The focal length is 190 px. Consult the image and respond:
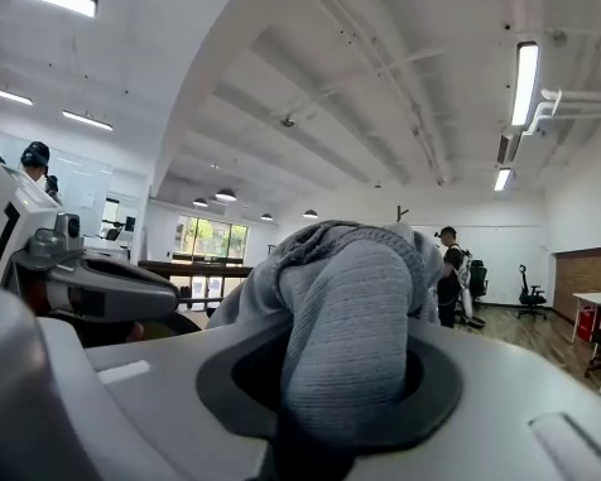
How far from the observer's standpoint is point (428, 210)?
5.030 metres

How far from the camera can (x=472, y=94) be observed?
5.116 ft

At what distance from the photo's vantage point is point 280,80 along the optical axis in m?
2.489

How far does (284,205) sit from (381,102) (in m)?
7.078

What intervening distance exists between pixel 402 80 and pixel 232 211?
310.30 inches

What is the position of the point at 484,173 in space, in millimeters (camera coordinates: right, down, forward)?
(4998, -1699, 3595)

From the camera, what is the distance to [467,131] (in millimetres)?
2352

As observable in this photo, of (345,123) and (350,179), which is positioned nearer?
(345,123)

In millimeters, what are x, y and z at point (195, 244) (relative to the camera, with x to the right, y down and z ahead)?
(-4690, 252, 8229)

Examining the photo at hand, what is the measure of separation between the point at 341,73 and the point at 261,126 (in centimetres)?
241.8

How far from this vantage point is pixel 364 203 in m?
6.696

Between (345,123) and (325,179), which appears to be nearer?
(345,123)

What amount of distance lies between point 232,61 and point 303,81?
2168mm

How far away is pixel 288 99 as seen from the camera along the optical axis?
2.954 metres

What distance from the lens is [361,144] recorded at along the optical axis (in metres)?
3.819

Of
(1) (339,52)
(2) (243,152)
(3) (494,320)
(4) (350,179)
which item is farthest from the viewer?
(4) (350,179)

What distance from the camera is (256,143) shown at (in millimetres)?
4853

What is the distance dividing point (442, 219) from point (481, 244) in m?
1.352

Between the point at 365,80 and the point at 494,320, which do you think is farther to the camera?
the point at 494,320

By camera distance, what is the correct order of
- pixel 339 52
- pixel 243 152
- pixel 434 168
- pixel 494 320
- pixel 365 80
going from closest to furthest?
pixel 339 52, pixel 365 80, pixel 494 320, pixel 434 168, pixel 243 152

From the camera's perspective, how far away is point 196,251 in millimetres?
8317

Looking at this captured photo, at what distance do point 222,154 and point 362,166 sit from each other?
448.6cm

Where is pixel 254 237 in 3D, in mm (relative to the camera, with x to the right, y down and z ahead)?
(-2187, -98, 9134)
